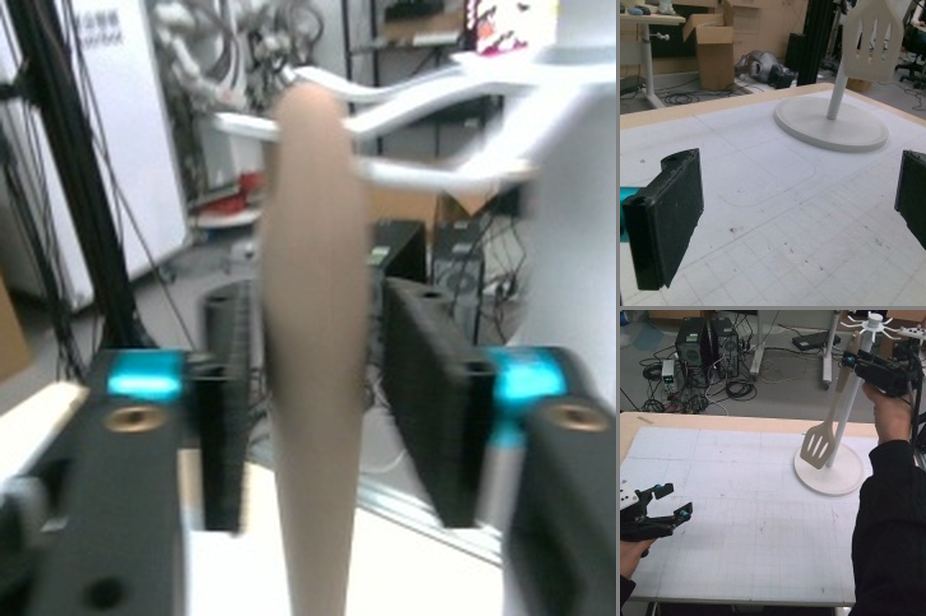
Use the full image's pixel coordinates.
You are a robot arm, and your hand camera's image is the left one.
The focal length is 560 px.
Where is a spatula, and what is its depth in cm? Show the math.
Pixel: (314, 358)
Edges: (268, 350), (365, 350)
Span in the image = 365 - 268 = 97 px
Real span ≈ 1.7 cm
Depth = focal length × real span / span in the image = 560 × 1.7 / 97 = 9.8 cm
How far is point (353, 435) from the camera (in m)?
0.107
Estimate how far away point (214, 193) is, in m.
3.101
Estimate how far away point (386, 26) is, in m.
3.214
